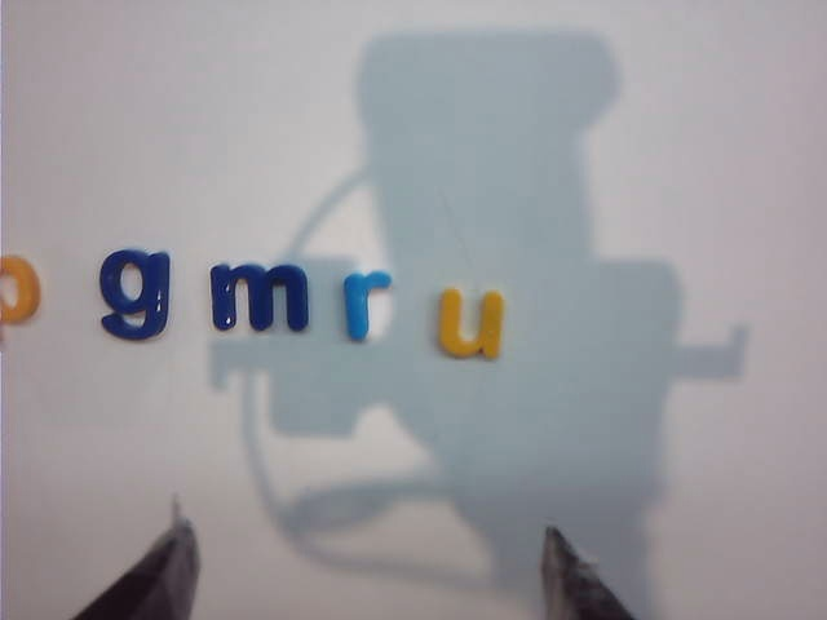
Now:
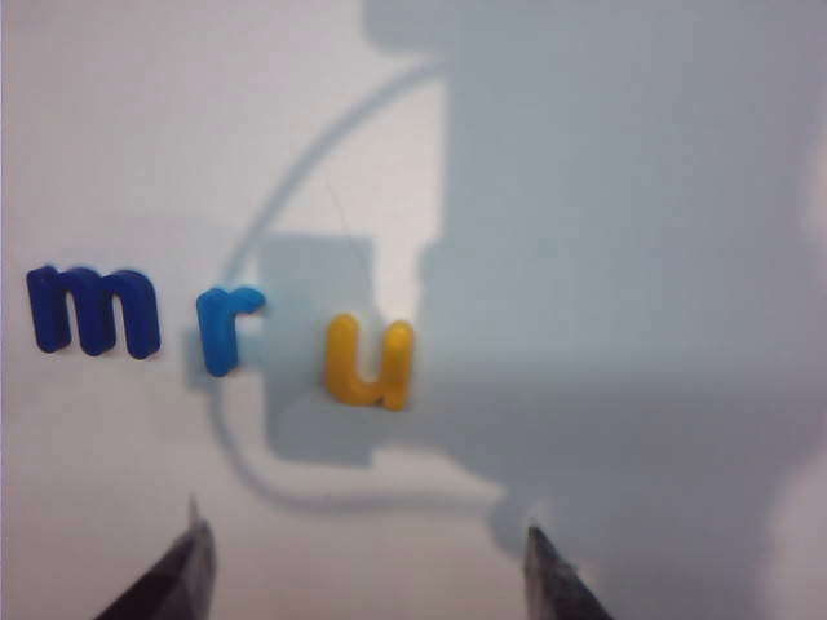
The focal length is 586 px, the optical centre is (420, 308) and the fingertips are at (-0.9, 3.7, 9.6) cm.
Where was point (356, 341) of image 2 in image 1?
[459, 308]
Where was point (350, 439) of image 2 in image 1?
[456, 382]
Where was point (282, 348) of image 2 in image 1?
[402, 316]
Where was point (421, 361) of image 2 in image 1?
[510, 321]
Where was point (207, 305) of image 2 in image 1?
[350, 286]
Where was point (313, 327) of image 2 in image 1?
[426, 298]
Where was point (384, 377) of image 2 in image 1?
[483, 333]
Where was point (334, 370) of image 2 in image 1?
[443, 330]
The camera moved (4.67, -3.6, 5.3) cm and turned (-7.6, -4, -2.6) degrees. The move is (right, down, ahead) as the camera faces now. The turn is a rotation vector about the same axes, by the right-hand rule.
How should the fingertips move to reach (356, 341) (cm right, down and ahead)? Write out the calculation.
Match in image 1: (459, 308)
Lens distortion: small
Without the rotation = (459, 308) rotated by (7.6, 4, 2.6) degrees = (503, 232)
Disparity in x = 503 - 356 = 147 px
Pixels from centre = 503 - 420 = 83 px
Depth = (focal length · move right - pixels from centre · move ahead) / disparity = (586 · 4.67 - 83 · 5.3) / 147 = (2736.62 - 439.9) / 147 = 2296.72 / 147 = 15.6 cm
Right of the camera = (x - centre x) · depth / focal length = (356 - 420) · 15.6 / 586 = -1.7 cm
Down from the camera = (y - centre y) · depth / focal length = (341 - 308) · 15.6 / 586 = 0.9 cm
Offset = (right, down, depth) - fingertips = (-1.7, 0.9, 15.6) - (-0.9, 3.7, 9.6) = (-0.8, -2.8, 6.0) cm
Between the fingers? no
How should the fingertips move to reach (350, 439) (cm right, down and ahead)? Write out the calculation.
Match in image 1: (456, 382)
Lens distortion: small
Without the rotation = (456, 382) rotated by (7.6, 4, 2.6) degrees = (495, 307)
Disparity in x = 495 - 350 = 145 px
Pixels from centre = 495 - 420 = 75 px
Depth = (focal length · move right - pixels from centre · move ahead) / disparity = (586 · 4.67 - 75 · 5.3) / 145 = (2736.62 - 397.5) / 145 = 2339.12 / 145 = 16.1 cm
Right of the camera = (x - centre x) · depth / focal length = (350 - 420) · 16.1 / 586 = -1.9 cm
Down from the camera = (y - centre y) · depth / focal length = (439 - 308) · 16.1 / 586 = 3.6 cm
Offset = (right, down, depth) - fingertips = (-1.9, 3.6, 16.1) - (-0.9, 3.7, 9.6) = (-1.0, -0.1, 6.5) cm
Between the fingers? no
